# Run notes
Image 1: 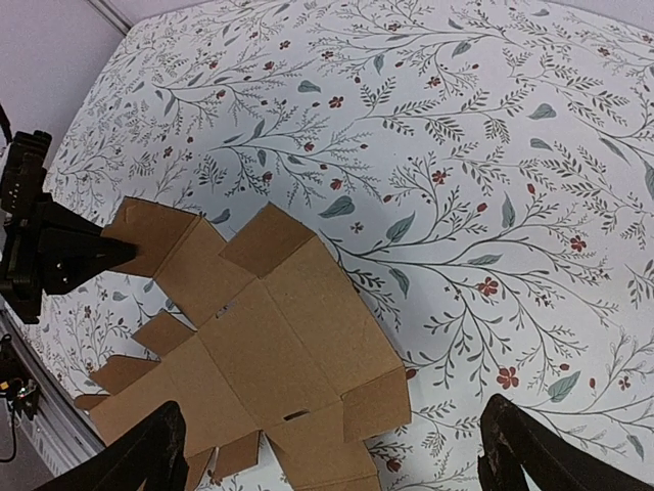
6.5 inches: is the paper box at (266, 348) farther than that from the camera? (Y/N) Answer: Y
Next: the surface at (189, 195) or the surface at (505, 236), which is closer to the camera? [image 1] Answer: the surface at (505, 236)
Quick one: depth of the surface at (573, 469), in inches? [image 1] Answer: about 1.9 inches
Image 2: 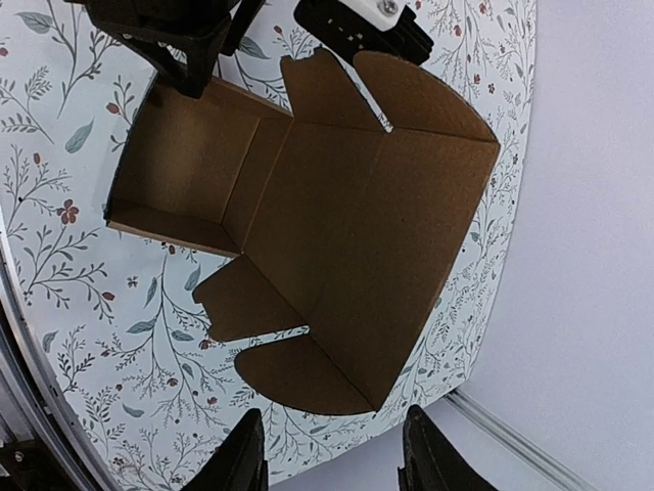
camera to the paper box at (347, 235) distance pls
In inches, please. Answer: about 6.4 inches
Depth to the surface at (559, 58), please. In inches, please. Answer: about 17.3 inches
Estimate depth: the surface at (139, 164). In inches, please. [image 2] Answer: about 9.3 inches
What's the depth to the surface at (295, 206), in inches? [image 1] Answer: about 13.3 inches
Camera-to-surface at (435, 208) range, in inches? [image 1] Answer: about 11.5 inches
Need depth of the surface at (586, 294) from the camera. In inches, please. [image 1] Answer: about 9.1 inches
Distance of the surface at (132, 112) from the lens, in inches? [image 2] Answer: about 8.7 inches
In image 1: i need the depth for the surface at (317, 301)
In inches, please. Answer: about 10.0 inches
